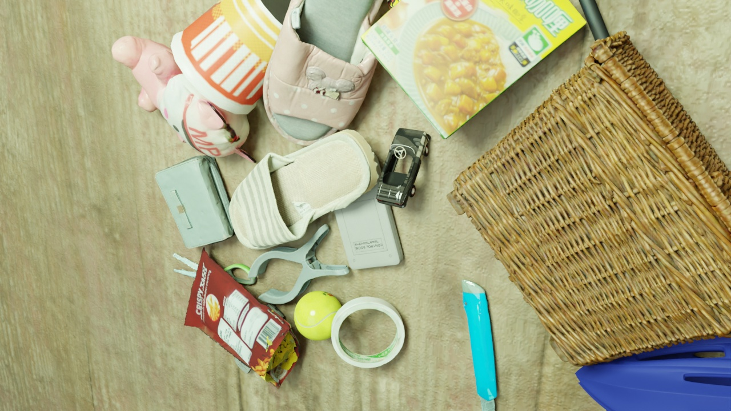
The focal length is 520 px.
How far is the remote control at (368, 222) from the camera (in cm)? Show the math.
Opposite edges: (375, 185), (398, 264)
True span across the view ~ 10.4 cm
Span in the image = sqrt((398 - 375)**2 + (264 - 185)**2) = 82 px
Distance = focal length * true span / span in the image = 520 * 10.4 / 82 = 66.0 cm
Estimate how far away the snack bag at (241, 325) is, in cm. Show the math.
Opposite edges: (193, 284), (291, 370)
True span across the view ~ 19.1 cm
Span in the image = sqrt((291 - 193)**2 + (370 - 284)**2) = 130 px
Distance = focal length * true span / span in the image = 520 * 19.1 / 130 = 76.4 cm
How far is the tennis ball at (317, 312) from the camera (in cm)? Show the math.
Opposite edges: (317, 290), (317, 340)
True span across the view ~ 6.6 cm
Span in the image = 340 - 290 = 50 px
Distance = focal length * true span / span in the image = 520 * 6.6 / 50 = 68.6 cm
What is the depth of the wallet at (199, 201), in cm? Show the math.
Opposite edges: (183, 161), (217, 242)
True span across the view ~ 13.1 cm
Span in the image = sqrt((217 - 183)**2 + (242 - 161)**2) = 88 px
Distance = focal length * true span / span in the image = 520 * 13.1 / 88 = 77.4 cm
